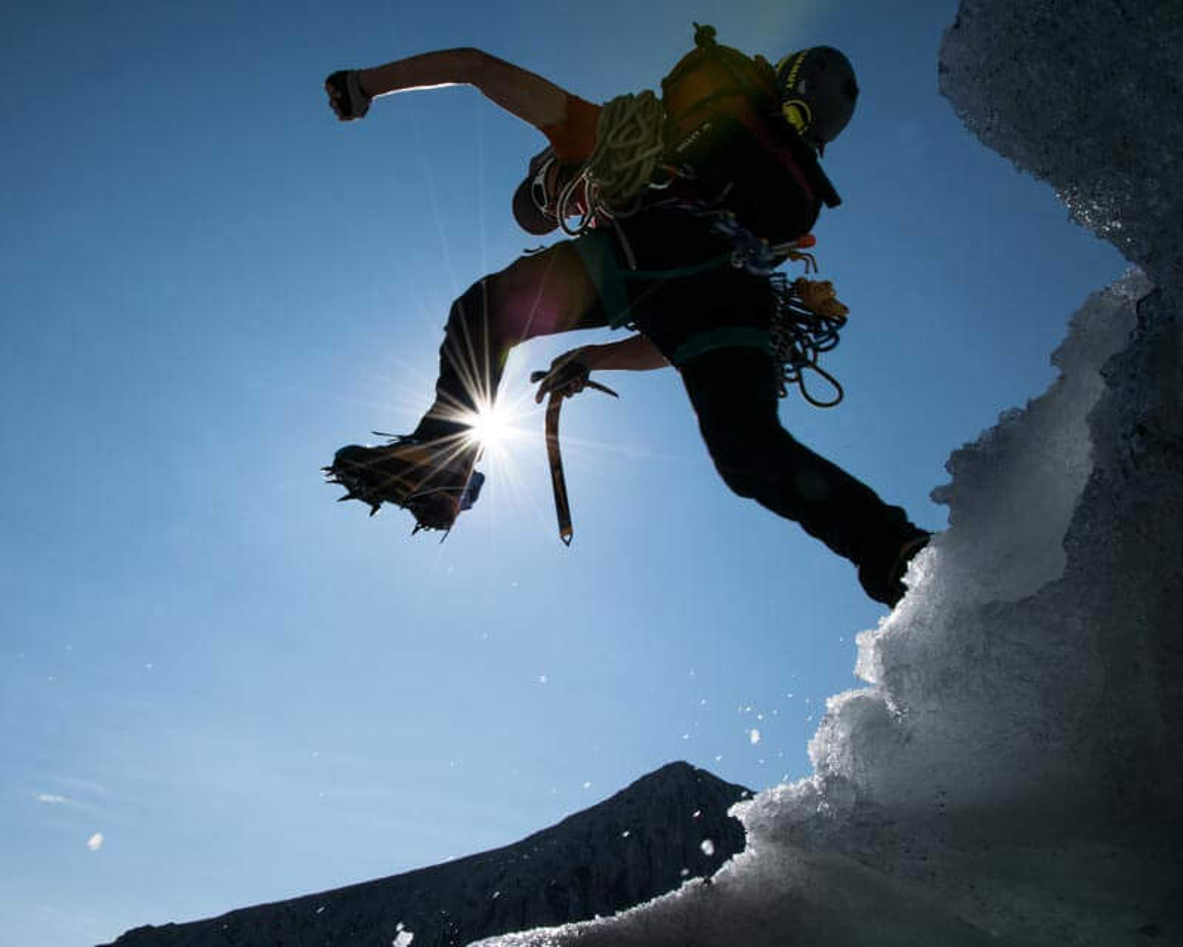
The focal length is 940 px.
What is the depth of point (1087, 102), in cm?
118.5
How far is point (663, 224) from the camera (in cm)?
208.9
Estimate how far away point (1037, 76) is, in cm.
121.7
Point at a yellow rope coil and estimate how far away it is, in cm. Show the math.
Position in the image: (618, 160)
Edges: (573, 236), (654, 95)
Size in the image = sqrt((654 - 573)**2 + (236 - 95)**2) = 163 px
Actual size ~ 36.4 cm
Distance = focal length * actual size / size in the image = 940 * 36.4 / 163 = 209.9 cm
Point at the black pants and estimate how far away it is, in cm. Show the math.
Position in the image: (706, 375)
Edges: (506, 268), (919, 530)
Size in the image = sqrt((919 - 506)**2 + (530 - 268)**2) = 489 px
Actual size ~ 106.5 cm
Distance = focal length * actual size / size in the image = 940 * 106.5 / 489 = 204.7 cm
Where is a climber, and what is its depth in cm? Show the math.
Position in the image: (649, 280)
Edges: (485, 54), (876, 600)
Size in the image = sqrt((876 - 485)**2 + (600 - 54)**2) = 672 px
Actual size ~ 153.1 cm
Distance = focal length * actual size / size in the image = 940 * 153.1 / 672 = 214.2 cm
